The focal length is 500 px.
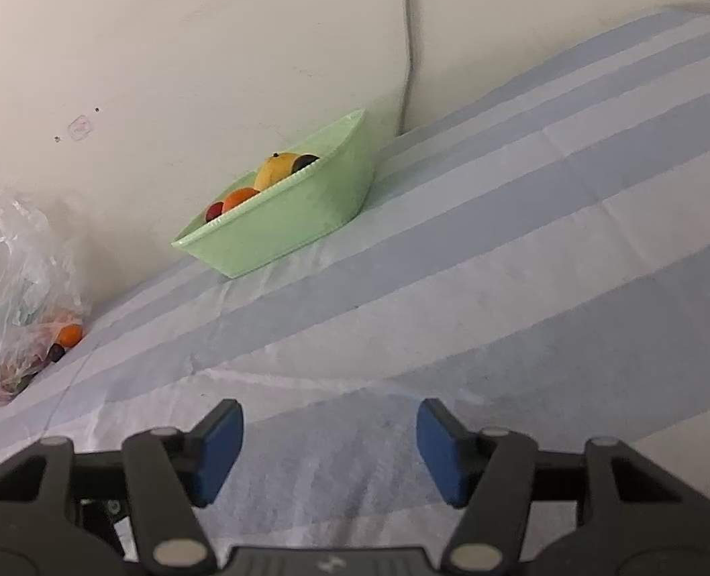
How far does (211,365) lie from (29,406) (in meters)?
0.329

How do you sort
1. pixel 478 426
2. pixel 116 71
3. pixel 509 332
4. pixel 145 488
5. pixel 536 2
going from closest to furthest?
pixel 145 488, pixel 478 426, pixel 509 332, pixel 536 2, pixel 116 71

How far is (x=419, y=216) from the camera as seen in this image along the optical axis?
301 millimetres

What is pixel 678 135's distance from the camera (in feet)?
0.695

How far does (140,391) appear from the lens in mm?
324

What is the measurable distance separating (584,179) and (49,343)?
611 mm

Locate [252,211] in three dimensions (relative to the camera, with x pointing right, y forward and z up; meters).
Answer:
(-0.071, 0.340, 0.053)

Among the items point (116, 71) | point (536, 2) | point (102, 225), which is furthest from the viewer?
point (102, 225)

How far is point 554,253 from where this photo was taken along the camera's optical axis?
0.662ft

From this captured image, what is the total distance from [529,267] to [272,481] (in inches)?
5.45

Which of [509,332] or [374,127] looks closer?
[509,332]

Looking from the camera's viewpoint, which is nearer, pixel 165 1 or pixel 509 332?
pixel 509 332

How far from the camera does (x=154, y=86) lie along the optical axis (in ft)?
1.609

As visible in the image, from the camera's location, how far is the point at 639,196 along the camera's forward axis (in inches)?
7.73

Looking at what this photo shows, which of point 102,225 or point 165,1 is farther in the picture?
point 102,225

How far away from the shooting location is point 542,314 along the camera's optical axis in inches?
7.04

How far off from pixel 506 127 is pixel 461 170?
2.48 inches

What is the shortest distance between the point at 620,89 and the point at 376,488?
299 millimetres

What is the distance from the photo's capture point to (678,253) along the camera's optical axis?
159mm

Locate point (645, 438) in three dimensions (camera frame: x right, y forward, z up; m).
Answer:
(0.081, 0.117, -0.041)

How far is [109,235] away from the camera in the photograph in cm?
59.7

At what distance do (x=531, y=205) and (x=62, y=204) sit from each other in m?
0.582

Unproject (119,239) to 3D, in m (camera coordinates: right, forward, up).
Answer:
(-0.306, 0.600, 0.065)
